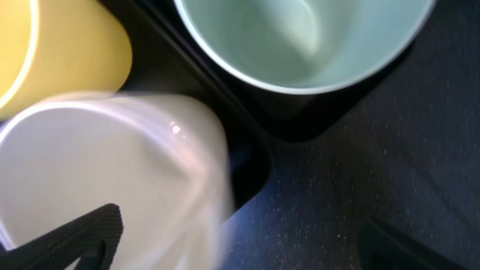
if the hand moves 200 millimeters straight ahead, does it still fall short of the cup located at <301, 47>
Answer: no
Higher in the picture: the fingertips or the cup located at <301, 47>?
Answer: the cup located at <301, 47>
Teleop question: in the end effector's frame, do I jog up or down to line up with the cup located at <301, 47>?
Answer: up
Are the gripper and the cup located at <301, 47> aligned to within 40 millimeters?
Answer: no
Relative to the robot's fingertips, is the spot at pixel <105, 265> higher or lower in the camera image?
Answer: lower
